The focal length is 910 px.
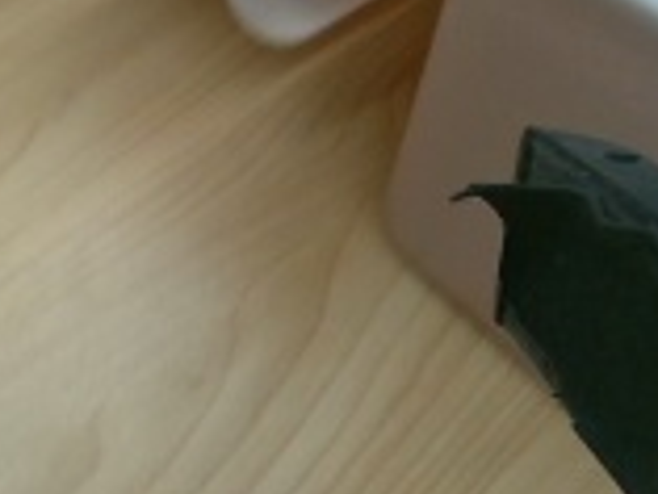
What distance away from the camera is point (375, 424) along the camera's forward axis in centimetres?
26.3

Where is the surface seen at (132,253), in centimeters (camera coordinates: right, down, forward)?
(-6.2, 0.2, 28.0)

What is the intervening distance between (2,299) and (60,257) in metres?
0.023

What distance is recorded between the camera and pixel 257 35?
33.3 cm

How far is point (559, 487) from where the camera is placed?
26.2 centimetres

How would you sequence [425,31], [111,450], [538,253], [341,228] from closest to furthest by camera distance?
[538,253], [111,450], [341,228], [425,31]

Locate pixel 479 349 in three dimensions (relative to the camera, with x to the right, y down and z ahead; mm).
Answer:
(42, 30, 281)

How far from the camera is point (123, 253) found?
0.280 metres

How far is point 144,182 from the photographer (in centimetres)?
29.5

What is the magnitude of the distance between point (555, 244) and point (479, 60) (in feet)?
0.401

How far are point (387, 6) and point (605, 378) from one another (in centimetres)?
28.0

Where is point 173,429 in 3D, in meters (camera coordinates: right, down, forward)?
(-0.044, 0.051, 0.252)

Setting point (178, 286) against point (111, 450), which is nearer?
point (111, 450)

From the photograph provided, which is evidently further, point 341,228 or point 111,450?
point 341,228

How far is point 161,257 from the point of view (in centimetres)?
28.0

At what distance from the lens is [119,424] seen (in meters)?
0.250

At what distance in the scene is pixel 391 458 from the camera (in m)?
0.258

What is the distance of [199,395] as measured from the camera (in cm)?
25.9

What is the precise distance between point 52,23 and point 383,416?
18.8 centimetres

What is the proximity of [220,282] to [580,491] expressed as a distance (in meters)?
0.115

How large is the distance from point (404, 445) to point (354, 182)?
0.090m

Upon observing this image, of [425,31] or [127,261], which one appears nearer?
[127,261]

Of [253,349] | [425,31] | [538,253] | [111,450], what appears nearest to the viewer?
[538,253]
